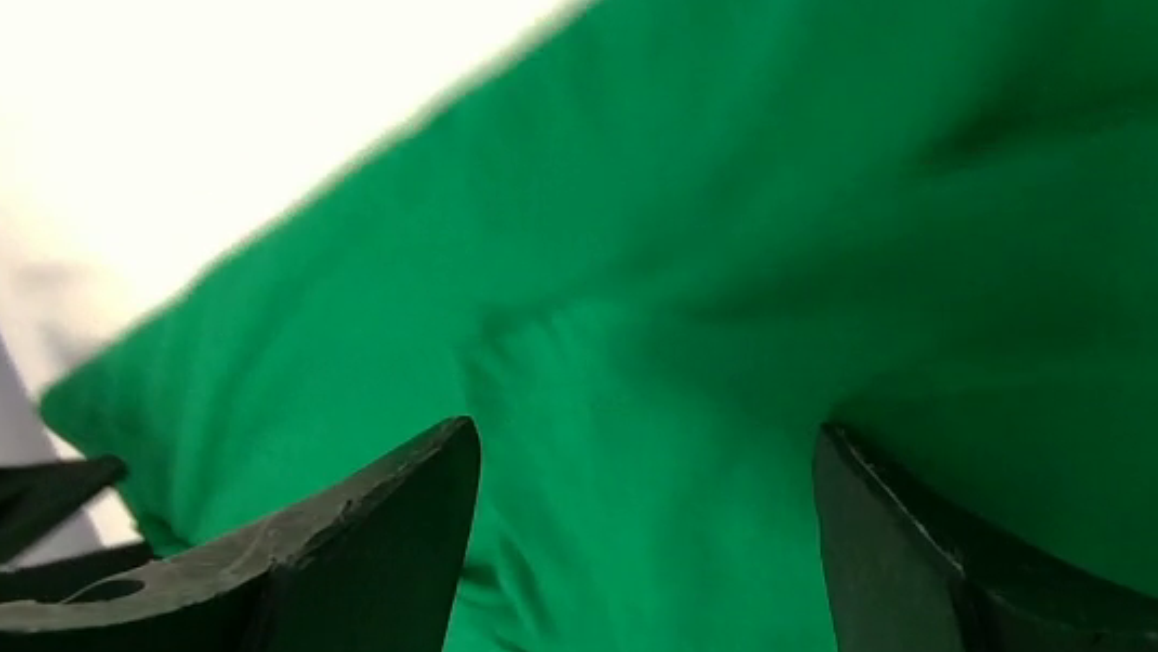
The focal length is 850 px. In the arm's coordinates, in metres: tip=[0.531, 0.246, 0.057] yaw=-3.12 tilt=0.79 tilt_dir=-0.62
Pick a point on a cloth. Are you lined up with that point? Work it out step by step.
Cloth: at (678, 362)
Where the gripper would land if it went straight down: (711, 397)
Offset right in the picture ≈ -0.008 m
Offset up in the picture ≈ 0.005 m
Picture right, in the arm's axes = (cos(yaw), sin(yaw)) = (cos(-3.12), sin(-3.12)) = (-1.000, -0.022)
Picture up, in the arm's axes = (-sin(yaw), cos(yaw)) = (0.022, -1.000)
Move = offset right × picture right + offset up × picture up = -0.008 × (-1.000, -0.022) + 0.005 × (0.022, -1.000) = (0.008, -0.005) m
Target = tip + move = (0.531, 0.246) + (0.008, -0.005) = (0.539, 0.241) m
Distance to move = √(0.008² + (-0.005)²) = 0.009 m
Lined up (within 0.02 m)? 0.009 < 0.02, so yes
